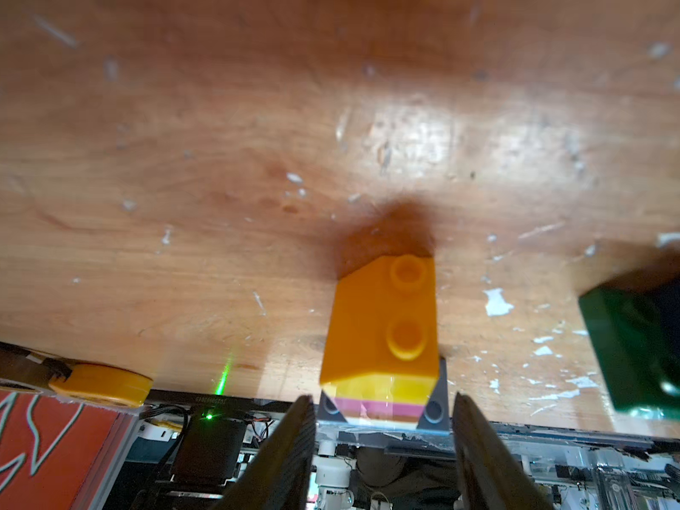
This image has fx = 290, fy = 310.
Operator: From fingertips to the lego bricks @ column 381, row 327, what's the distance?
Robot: 42 millimeters
